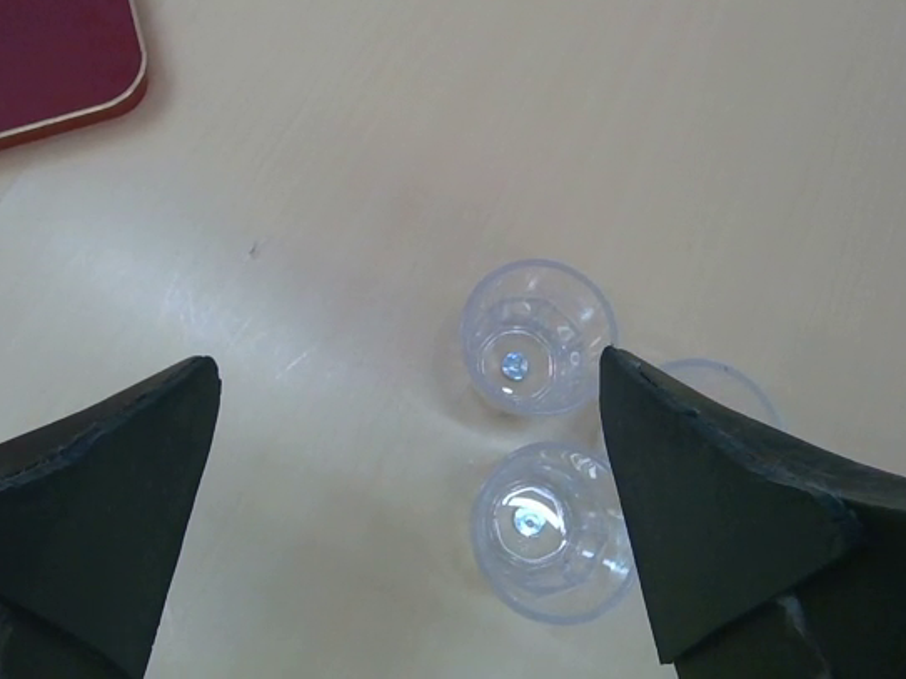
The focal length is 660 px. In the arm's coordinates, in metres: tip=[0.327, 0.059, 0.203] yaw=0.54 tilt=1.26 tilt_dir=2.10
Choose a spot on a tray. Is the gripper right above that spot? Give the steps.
Tray: at (17, 35)
Spot straight below the gripper: (412, 463)
Gap right in the picture ≈ -0.231 m
Gap up in the picture ≈ 0.242 m
Picture right, in the arm's axes = (cos(yaw), sin(yaw)) = (cos(0.54), sin(0.54)) = (0.858, 0.514)
Picture up, in the arm's axes = (-sin(yaw), cos(yaw)) = (-0.514, 0.858)
Move = gap right * picture right + gap up * picture up = -0.231 * (0.858, 0.514) + 0.242 * (-0.514, 0.858) = (-0.323, 0.089) m
Target = tip + move = (0.327, 0.059) + (-0.323, 0.089) = (0.004, 0.148) m
Length of the move = sqrt((-0.323)^2 + 0.089^2) = 0.335 m
Lined up (within 0.02 m)? 0.335 >= 0.02, so no
